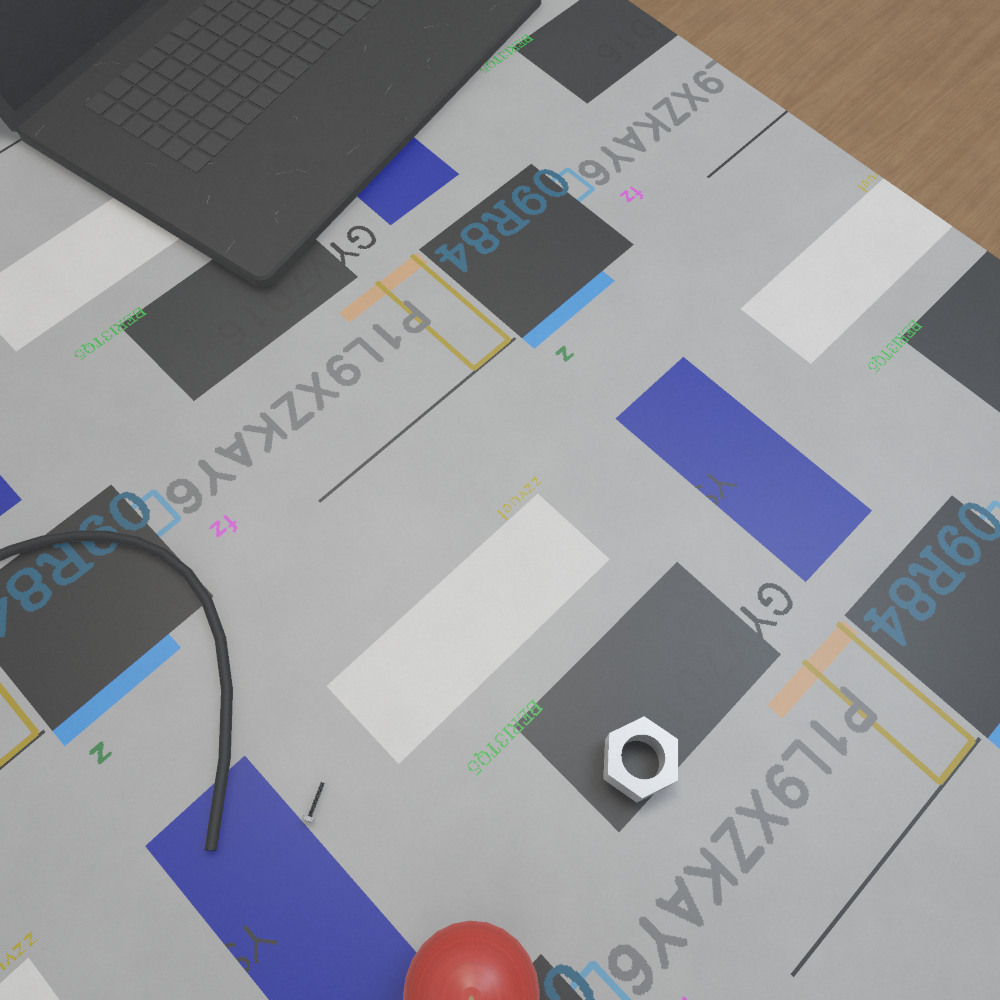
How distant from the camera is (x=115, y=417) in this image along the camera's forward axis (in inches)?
25.23

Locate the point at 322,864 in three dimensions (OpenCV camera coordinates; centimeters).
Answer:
(-9.7, 19.9, 53.3)

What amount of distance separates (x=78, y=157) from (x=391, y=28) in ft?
0.855

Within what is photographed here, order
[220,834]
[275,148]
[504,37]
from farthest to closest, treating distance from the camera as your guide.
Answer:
[504,37]
[275,148]
[220,834]

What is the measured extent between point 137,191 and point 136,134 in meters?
0.053

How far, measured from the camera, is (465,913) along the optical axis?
1.721ft

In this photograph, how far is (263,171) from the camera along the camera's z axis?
71.2cm

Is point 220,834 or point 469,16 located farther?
point 469,16

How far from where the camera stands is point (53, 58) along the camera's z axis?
28.63 inches

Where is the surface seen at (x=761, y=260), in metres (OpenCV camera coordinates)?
(0.189, -0.173, 0.705)

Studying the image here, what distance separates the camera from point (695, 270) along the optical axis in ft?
2.296

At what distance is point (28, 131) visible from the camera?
722 mm

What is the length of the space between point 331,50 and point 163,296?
0.810 ft

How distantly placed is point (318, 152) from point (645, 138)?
0.813 ft

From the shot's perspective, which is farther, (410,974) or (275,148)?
(275,148)

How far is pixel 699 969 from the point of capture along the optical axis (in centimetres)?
51.6

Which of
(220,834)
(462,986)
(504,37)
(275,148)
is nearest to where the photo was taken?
(462,986)

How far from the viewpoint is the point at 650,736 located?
54.6 centimetres

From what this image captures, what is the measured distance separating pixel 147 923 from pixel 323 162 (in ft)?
1.691

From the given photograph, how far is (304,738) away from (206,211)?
1.249ft

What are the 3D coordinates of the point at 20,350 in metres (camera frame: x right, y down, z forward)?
(-0.324, -0.101, 0.660)

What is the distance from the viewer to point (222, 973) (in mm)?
510
